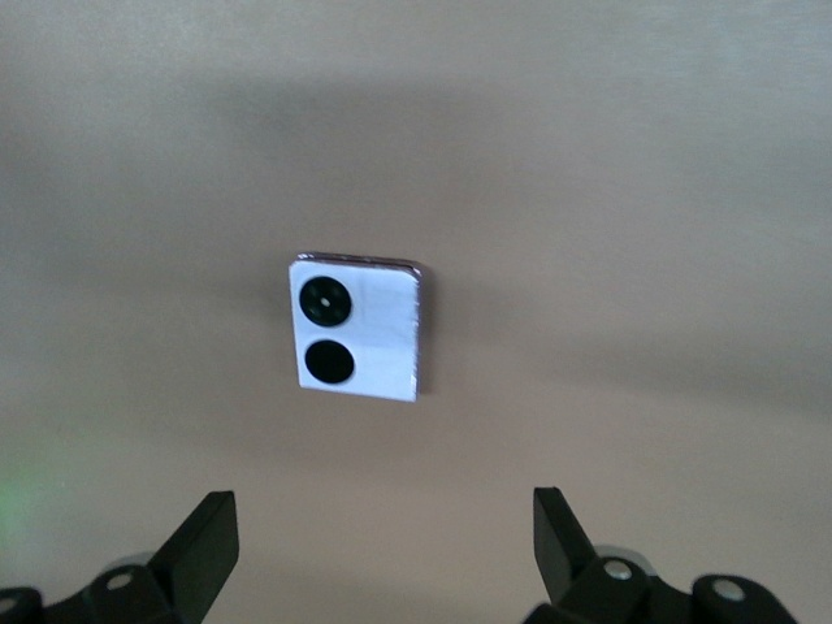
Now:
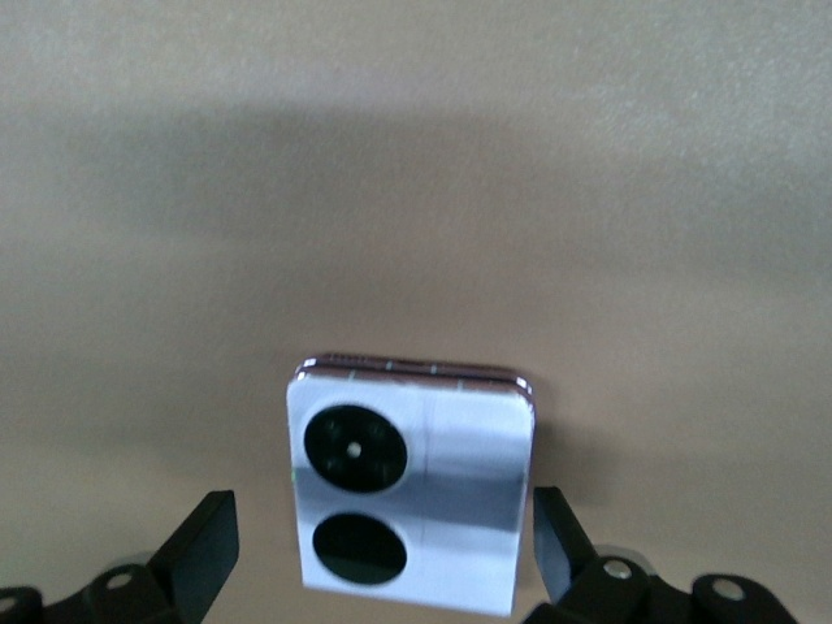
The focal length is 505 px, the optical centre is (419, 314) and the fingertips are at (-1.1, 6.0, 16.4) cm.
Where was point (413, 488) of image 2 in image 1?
[356, 323]
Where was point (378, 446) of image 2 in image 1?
[337, 300]
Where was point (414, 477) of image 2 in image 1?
[356, 317]
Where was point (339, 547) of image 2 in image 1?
[318, 360]
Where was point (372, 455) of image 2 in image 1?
[334, 305]
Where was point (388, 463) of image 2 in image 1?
[343, 310]
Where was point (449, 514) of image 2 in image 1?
[376, 338]
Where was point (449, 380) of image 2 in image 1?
[374, 264]
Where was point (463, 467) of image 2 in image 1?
[382, 311]
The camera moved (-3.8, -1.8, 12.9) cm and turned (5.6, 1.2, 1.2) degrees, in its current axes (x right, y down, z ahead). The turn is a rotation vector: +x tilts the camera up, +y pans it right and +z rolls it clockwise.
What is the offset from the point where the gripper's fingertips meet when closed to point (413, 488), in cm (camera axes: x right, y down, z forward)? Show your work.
In image 1: (356, 323)
Lens distortion: small
With the camera's turn undone = (356, 323) rotated by (-5.6, -1.2, -1.2) degrees = (345, 374)
Parallax in y = 374 - 488 = -114 px
Pixels from centre = 374 - 314 = 60 px
Depth = (focal length * move down - pixels from centre * move ahead) / parallax = (505 * (-1.8) - 60 * 12.9) / (-114) = (-909 - 774) / (-114) = -1683 / (-114) = 14.8 cm
Right of the camera = (x - centre x) * depth / focal length = (413 - 419) * 14.8 / 505 = -0.2 cm
Down from the camera = (y - centre y) * depth / focal length = (488 - 314) * 14.8 / 505 = 5.1 cm
Offset = (right, down, depth) - fingertips = (-0.2, 5.1, 14.8) - (-1.1, 6.0, 16.4) = (0.9, -0.9, -1.6) cm
Between the fingers? maybe
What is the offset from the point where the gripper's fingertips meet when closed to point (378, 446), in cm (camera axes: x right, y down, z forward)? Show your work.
In image 1: (337, 300)
Lens distortion: small
With the camera's turn undone = (337, 300) rotated by (-5.6, -1.2, -1.2) degrees = (326, 351)
Parallax in y = 351 - 446 = -95 px
Pixels from centre = 351 - 314 = 37 px
Depth = (focal length * move down - pixels from centre * move ahead) / parallax = (505 * (-1.8) - 37 * 12.9) / (-95) = (-909 - 477.3) / (-95) = -1386.3 / (-95) = 14.6 cm
Right of the camera = (x - centre x) * depth / focal length = (378 - 419) * 14.6 / 505 = -1.2 cm
Down from the camera = (y - centre y) * depth / focal length = (446 - 314) * 14.6 / 505 = 3.8 cm
Offset = (right, down, depth) - fingertips = (-1.2, 3.8, 14.6) - (-1.1, 6.0, 16.4) = (-0.1, -2.2, -1.8) cm
Between the fingers? no
